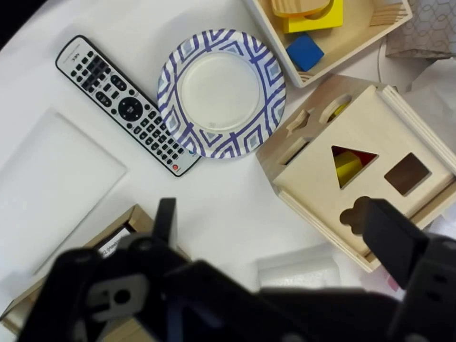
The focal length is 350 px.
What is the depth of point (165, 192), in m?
0.475
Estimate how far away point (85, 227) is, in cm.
49.4
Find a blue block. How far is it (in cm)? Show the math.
Location: (304, 51)
Opposite edges: (293, 41), (315, 65)
Apparent span = sqrt((315 - 293)^2 + (65 - 41)^2) = 33 px
Real span ≈ 3.7 cm
Depth = focal length * real span / apparent span = 350 * 3.7 / 33 = 39.2 cm
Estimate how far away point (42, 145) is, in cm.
45.2
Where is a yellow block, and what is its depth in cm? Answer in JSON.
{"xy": [332, 21], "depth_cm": 38.6}
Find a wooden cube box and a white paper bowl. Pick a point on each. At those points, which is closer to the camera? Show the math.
Wooden cube box: at (311, 183), depth ≈ 33.4 cm
White paper bowl: at (221, 90), depth ≈ 42.7 cm
Compare the depths: 33.4 < 42.7
Closer to the camera: wooden cube box
